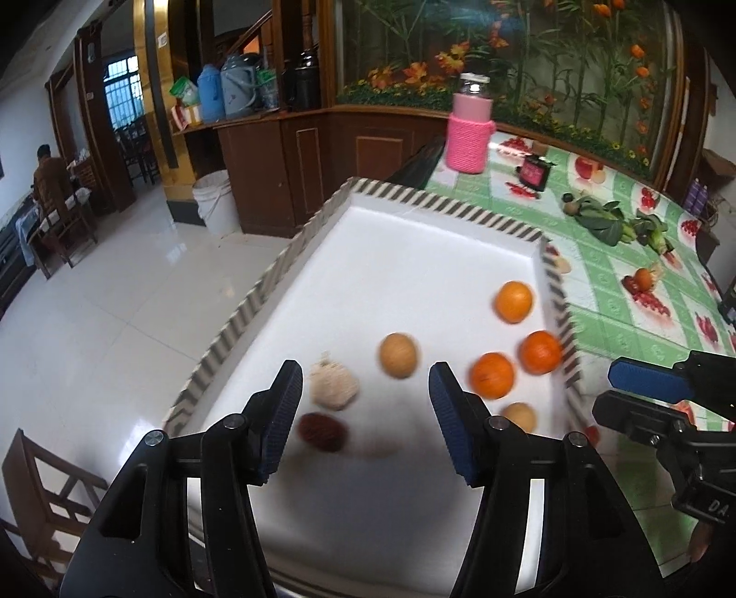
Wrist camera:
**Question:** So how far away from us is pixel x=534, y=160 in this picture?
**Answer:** 399 mm.

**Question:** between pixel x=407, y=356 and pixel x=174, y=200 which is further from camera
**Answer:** Pixel x=174, y=200.

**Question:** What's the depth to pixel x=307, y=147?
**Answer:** 1247 mm.

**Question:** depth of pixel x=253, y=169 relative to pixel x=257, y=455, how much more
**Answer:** 1241 mm.

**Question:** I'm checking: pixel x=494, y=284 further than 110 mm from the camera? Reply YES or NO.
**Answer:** YES.

